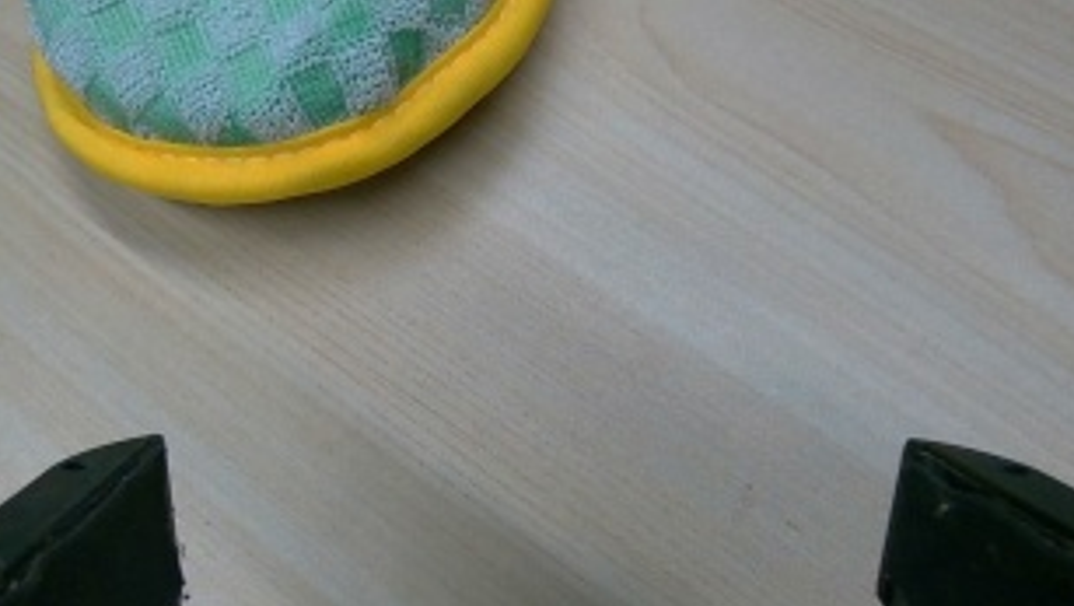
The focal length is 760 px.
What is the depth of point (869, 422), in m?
0.142
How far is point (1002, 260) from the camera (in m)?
0.146
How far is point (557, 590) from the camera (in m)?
0.141
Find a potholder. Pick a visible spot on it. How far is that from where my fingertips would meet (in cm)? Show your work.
Where the fingertips would meet: pixel (517, 460), depth ≈ 11.2 cm
Potholder: pixel (232, 99), depth ≈ 13.4 cm
Forward = object depth - fingertip depth = 13.4 - 11.2 = 2.2 cm
Right of the fingertips ≈ -4.8 cm
Down from the fingertips ≈ -6.2 cm
Total distance = sqrt(forward^2 + right^2 + down^2) = sqrt(2.2^2 + (-4.8)^2 + (-6.2)^2) = 8.1 cm
